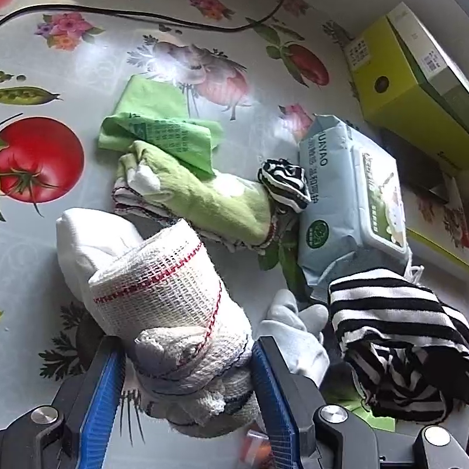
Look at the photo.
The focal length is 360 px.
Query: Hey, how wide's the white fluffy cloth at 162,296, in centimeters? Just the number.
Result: 4.0
